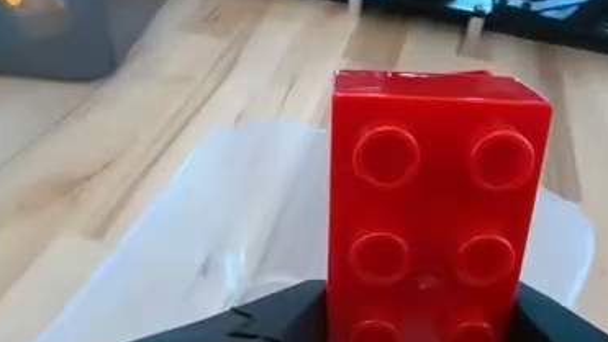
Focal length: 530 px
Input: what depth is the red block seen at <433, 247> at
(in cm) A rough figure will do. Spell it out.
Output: eight centimetres
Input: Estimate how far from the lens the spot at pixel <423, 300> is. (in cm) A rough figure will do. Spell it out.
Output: nine centimetres
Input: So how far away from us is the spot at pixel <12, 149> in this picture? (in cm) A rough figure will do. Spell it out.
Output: thirty-two centimetres
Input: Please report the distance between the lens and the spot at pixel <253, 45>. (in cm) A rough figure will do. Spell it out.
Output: forty-three centimetres
